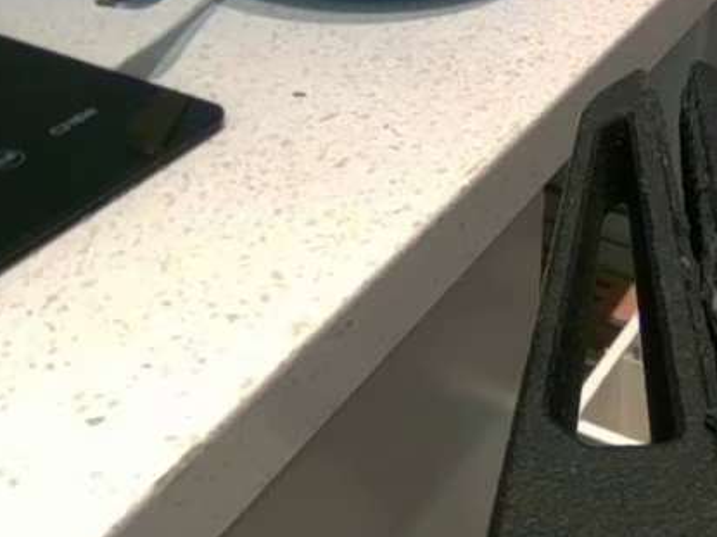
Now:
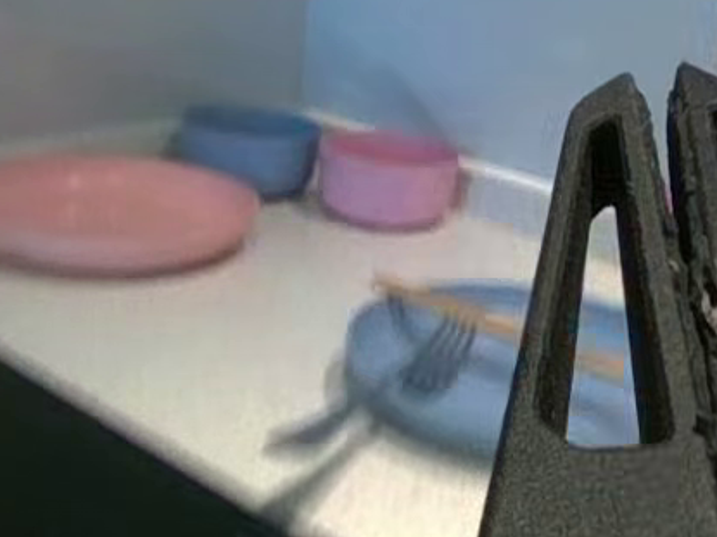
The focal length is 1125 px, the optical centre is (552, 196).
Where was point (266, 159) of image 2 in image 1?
out of view
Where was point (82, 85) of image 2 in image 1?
out of view
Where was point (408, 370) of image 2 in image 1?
out of view
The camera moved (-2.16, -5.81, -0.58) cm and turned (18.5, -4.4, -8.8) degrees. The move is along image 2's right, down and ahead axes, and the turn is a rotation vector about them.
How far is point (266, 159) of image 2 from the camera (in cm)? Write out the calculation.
Same point in image 1: out of view, so can't triangulate
Depth by eye ~ 86.3 cm
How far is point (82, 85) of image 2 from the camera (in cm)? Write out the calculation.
Same point in image 1: out of view, so can't triangulate
Depth by eye ~ 83.0 cm
